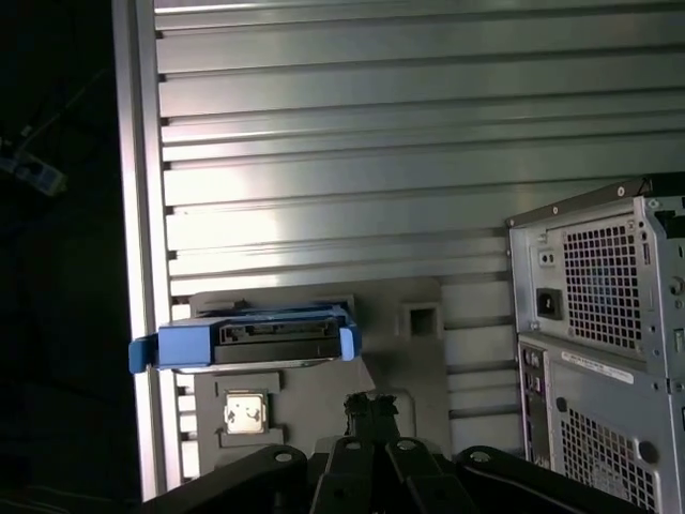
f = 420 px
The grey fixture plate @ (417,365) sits 14 inches from the camera.
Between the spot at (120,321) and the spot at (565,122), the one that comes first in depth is the spot at (565,122).
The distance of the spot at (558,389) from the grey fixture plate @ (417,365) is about 4 inches.
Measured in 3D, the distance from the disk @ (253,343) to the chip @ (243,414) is 6 inches.
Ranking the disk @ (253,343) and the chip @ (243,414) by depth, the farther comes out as the chip.
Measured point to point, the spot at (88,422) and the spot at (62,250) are 19 inches apart.
